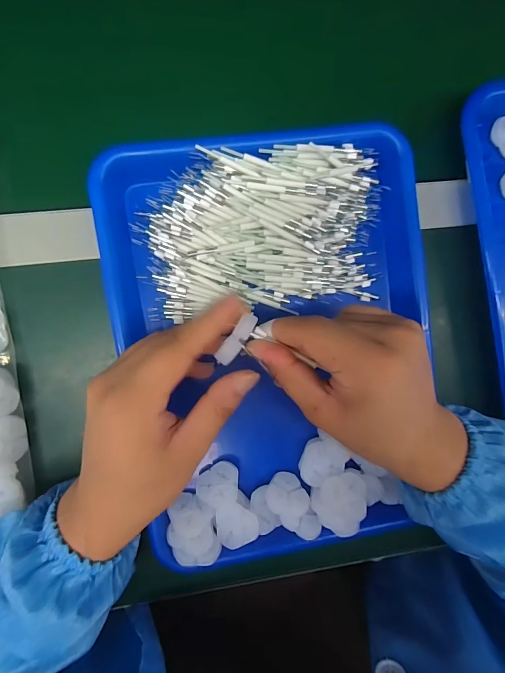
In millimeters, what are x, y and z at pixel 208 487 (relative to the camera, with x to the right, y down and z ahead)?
(-36, 125, 288)

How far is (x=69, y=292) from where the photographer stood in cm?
31.2

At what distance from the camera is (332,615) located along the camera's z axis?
0.949 feet

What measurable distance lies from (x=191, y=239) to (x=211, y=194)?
0.036m

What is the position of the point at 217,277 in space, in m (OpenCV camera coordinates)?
(-0.028, -0.047, 0.282)

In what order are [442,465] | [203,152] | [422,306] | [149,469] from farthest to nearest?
[422,306] → [203,152] → [442,465] → [149,469]

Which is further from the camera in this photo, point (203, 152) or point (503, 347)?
point (503, 347)

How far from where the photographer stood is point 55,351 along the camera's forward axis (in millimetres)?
304

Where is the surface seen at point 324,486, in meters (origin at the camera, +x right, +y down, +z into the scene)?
(0.058, 0.122, 0.284)

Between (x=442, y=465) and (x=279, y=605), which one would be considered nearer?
(x=442, y=465)

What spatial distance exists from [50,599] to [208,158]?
11.93 inches

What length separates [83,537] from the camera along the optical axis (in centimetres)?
21.0

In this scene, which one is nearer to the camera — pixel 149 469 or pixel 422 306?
pixel 149 469

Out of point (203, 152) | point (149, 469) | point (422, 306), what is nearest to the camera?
point (149, 469)

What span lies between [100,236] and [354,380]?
205mm

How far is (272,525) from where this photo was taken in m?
0.292

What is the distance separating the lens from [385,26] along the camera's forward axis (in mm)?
631

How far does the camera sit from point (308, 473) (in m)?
0.294

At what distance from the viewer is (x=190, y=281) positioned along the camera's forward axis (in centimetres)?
28.1

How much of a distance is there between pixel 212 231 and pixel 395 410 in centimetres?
18.0

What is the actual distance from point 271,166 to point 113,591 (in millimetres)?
316

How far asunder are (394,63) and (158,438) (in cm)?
80.2

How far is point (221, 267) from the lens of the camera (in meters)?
0.285
